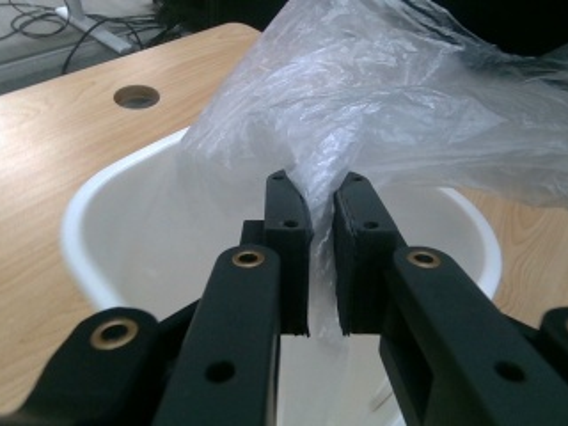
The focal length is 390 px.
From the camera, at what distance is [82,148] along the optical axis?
1.208 ft

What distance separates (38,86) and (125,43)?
1.45 meters

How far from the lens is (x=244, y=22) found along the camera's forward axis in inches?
57.36

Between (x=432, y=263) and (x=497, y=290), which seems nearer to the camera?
(x=432, y=263)

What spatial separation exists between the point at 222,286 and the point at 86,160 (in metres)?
0.34

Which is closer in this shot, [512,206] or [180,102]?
[512,206]

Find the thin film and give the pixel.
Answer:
[410,107]

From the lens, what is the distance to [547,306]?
0.32 metres

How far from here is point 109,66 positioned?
47.1cm

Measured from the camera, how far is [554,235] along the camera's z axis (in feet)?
1.22

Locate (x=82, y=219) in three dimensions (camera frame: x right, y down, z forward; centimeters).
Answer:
(-6.3, 0.2, 12.1)

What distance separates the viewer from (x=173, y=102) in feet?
1.44

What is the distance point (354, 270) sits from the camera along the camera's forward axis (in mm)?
81

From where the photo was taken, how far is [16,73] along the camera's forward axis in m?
1.49

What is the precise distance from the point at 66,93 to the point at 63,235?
0.38 metres

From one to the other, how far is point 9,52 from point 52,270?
1740 millimetres

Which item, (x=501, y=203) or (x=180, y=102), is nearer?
(x=501, y=203)

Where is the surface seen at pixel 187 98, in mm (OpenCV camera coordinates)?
(-112, -133, 448)
